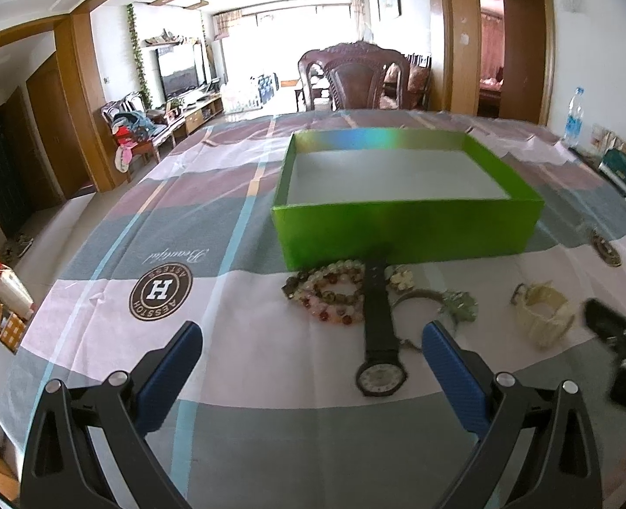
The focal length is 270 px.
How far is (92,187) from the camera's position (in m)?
2.475

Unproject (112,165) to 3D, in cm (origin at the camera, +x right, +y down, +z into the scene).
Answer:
(-231.0, -99.9, 232.8)

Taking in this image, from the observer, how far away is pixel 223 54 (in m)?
4.193

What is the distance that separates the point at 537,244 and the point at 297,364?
0.314 m

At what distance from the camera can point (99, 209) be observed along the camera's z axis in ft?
6.977

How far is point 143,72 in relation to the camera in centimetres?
248.6

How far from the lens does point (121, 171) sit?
2365 mm

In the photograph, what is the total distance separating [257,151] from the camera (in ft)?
1.665

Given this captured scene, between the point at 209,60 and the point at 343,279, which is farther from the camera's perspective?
the point at 209,60

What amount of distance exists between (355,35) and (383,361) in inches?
233.04

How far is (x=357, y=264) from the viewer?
238mm

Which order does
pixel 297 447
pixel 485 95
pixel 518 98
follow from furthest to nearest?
1. pixel 485 95
2. pixel 518 98
3. pixel 297 447

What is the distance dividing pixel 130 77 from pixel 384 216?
3995 mm

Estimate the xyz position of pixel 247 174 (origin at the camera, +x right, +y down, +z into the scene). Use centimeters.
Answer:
(-11.0, -13.5, 43.1)

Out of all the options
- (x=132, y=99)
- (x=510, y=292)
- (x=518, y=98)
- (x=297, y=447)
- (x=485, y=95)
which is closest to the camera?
(x=297, y=447)

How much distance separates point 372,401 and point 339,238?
13.4 centimetres

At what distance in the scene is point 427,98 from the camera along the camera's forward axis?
212.3 cm

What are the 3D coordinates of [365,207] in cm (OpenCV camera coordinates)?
(4.1, -3.7, 20.7)

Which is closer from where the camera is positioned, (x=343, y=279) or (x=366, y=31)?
(x=343, y=279)

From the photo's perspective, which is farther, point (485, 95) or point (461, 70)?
point (485, 95)

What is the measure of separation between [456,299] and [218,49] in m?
6.138

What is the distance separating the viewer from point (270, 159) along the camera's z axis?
467 millimetres

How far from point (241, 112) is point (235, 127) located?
4.236m
